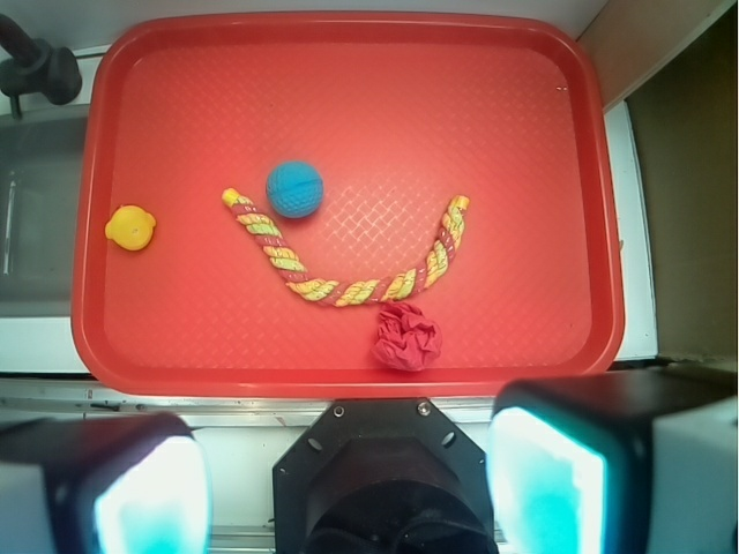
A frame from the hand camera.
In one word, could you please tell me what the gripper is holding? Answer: Nothing
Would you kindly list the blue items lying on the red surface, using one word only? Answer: Ball
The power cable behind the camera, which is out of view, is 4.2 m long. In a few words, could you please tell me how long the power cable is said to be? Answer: 4.2 m
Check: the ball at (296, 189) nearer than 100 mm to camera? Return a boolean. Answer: false
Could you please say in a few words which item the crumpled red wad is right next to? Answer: The twisted rope
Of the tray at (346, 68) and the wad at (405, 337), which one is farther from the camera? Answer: The more distant is the tray.
